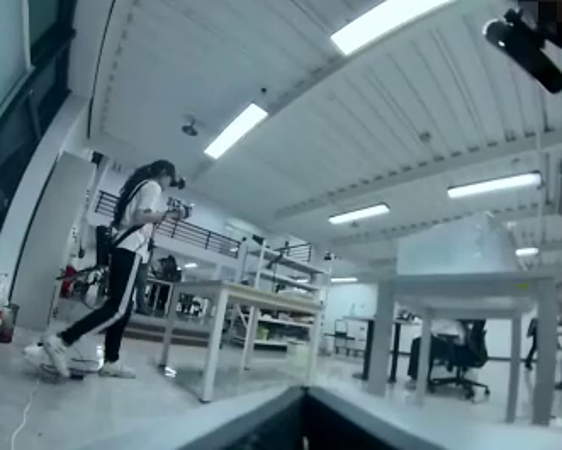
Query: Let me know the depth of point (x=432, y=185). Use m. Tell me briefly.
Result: Looking through the camera, point (x=432, y=185) is about 3.49 metres away.
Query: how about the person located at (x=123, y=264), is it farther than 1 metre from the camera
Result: Yes.
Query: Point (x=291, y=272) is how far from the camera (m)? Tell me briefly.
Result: Looking through the camera, point (x=291, y=272) is about 4.69 metres away.
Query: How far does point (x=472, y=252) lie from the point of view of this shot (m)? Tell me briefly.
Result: In camera coordinates, point (x=472, y=252) has a depth of 0.74 metres.
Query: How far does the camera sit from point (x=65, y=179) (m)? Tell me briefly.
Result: Judging by eye, point (x=65, y=179) is 2.27 metres from the camera.
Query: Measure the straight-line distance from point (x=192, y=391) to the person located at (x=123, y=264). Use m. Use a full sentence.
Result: A string stretched from point (x=192, y=391) to the person located at (x=123, y=264) would measure 0.92 metres.
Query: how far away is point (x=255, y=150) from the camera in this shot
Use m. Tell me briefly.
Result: From the lens, point (x=255, y=150) is about 3.57 metres away.
